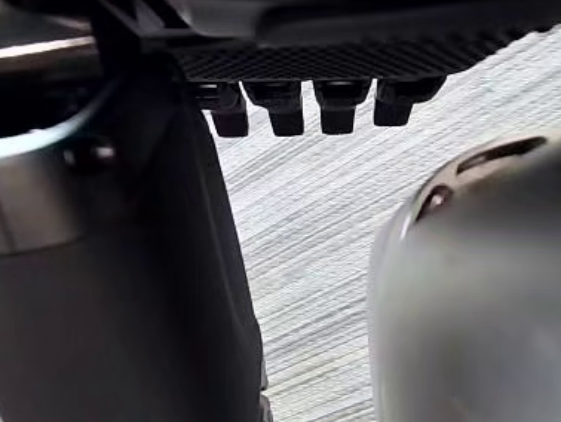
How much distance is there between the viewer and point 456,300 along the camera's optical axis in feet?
0.385

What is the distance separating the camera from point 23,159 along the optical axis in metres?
0.043

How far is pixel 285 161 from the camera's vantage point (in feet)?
2.168

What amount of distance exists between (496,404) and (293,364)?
56.8 centimetres

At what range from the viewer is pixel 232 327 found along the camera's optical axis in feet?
0.233

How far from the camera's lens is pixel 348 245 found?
61.3cm

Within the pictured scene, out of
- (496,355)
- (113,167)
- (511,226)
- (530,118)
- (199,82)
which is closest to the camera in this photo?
(113,167)

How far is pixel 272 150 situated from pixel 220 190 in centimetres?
60.1

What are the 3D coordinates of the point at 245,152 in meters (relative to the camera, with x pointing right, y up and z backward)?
(-0.054, 0.090, -0.689)

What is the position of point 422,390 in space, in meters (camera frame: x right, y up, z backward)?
(0.035, -0.044, -0.112)

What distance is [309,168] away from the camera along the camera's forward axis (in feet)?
2.115

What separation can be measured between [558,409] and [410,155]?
531 millimetres

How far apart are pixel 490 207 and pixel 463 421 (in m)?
0.068

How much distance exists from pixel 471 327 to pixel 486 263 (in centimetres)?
2.0

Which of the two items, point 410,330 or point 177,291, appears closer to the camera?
point 177,291

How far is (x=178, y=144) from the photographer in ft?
0.198

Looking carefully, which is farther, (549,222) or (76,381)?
(549,222)

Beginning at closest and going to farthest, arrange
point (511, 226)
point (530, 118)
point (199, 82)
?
point (199, 82) → point (511, 226) → point (530, 118)

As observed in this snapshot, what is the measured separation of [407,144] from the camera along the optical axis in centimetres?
59.2

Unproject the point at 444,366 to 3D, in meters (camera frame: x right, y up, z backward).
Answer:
(0.039, -0.037, -0.108)

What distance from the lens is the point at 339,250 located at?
618 mm

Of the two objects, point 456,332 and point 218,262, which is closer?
point 218,262

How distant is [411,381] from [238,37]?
3.82 inches
